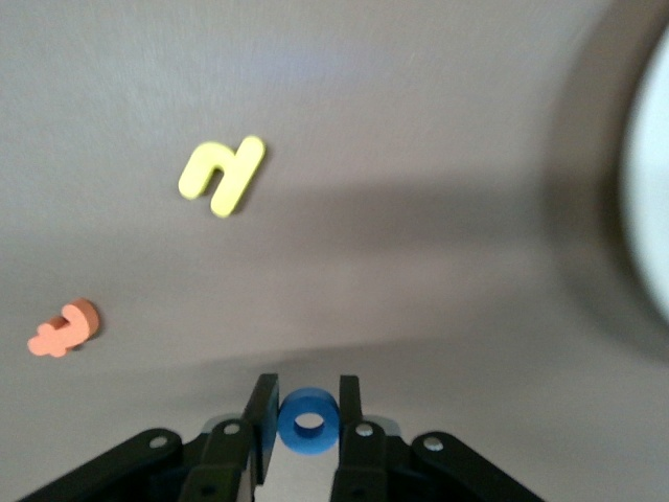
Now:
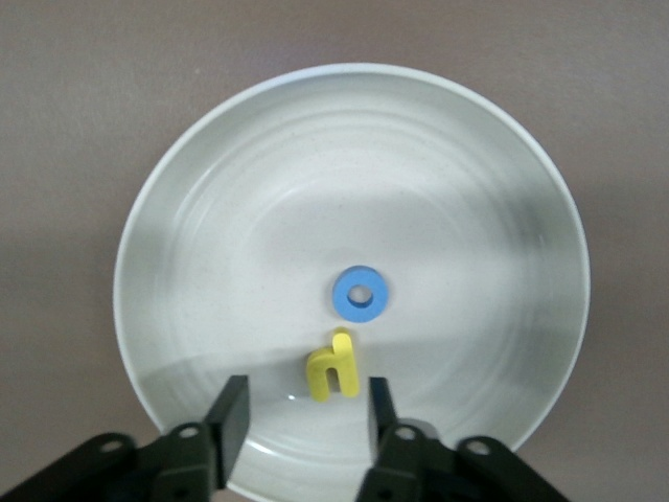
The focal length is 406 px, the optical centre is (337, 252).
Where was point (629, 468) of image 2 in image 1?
out of view
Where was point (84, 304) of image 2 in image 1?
[515, 153]
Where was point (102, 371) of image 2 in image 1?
[520, 235]
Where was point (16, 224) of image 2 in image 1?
[457, 54]
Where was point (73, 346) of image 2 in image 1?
[493, 205]
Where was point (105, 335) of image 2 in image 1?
[531, 190]
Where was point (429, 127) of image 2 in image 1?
out of view
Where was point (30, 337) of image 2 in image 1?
[448, 194]
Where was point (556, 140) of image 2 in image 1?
out of view
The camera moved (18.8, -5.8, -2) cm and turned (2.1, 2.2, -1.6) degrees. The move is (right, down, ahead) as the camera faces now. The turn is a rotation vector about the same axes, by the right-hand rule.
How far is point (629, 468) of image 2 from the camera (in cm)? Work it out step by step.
In image 1: out of view, so can't triangulate
Estimated depth ≈ 21.9 cm
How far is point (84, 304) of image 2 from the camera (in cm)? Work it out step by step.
In image 1: (515, 153)
Lens distortion: small
Without the rotation = (515, 153) rotated by (-2.1, -2.2, 1.6) degrees = (498, 175)
Parallax in x = 498 - 84 = 414 px
Pixels from centre = 498 - 337 = 161 px
Depth = (focal length · move right - pixels from centre · move ahead) / parallax = (406 · 18.8 - 161 · (-2)) / 414 = (7632.8 - (-322)) / 414 = 7954.8 / 414 = 19.2 cm
